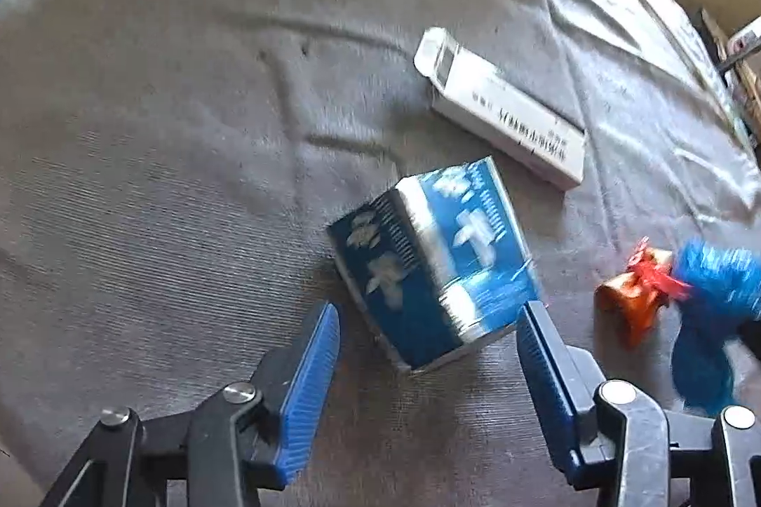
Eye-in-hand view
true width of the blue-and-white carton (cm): 7.3
